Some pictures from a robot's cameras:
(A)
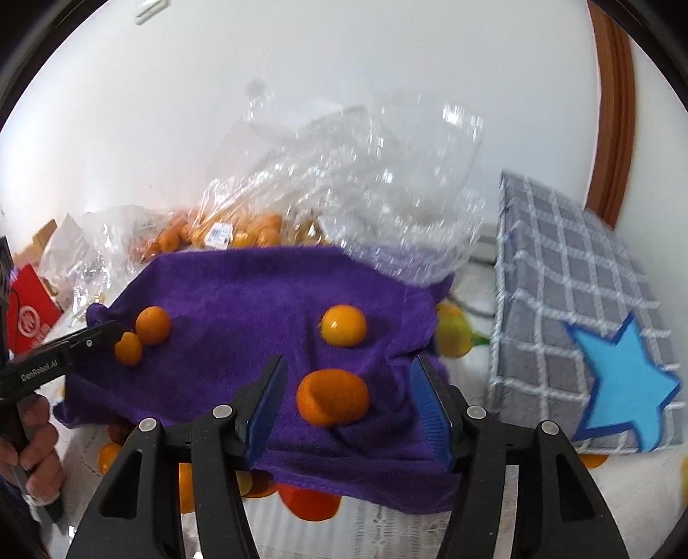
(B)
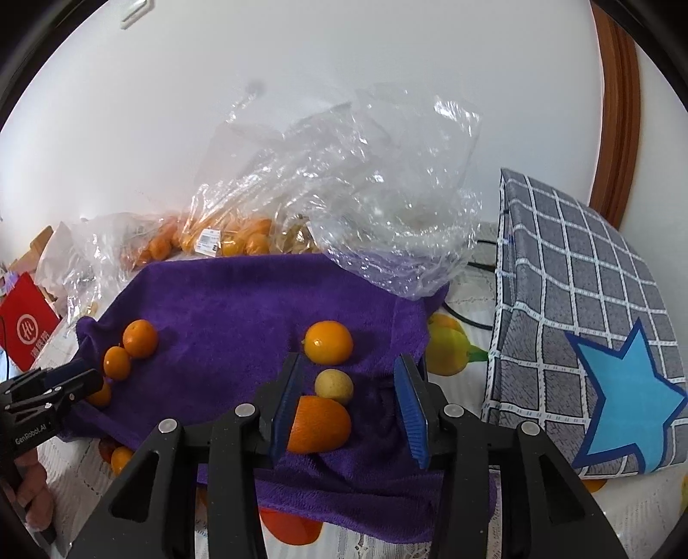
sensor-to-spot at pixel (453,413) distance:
73 mm.
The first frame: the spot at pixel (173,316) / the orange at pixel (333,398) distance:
214 mm.
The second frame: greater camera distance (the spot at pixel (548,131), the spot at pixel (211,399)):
The spot at pixel (548,131).
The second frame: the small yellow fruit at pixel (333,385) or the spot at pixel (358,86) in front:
The small yellow fruit at pixel (333,385).
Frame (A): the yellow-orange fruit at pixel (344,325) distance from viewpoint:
191 mm.
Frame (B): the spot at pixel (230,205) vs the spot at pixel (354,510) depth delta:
260 mm.
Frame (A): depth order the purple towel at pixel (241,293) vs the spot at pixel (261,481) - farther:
The purple towel at pixel (241,293).
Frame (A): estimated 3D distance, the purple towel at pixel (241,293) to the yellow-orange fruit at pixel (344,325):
138 mm.
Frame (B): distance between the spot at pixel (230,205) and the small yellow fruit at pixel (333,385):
314 mm.
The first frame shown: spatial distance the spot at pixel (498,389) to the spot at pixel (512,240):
159 mm.
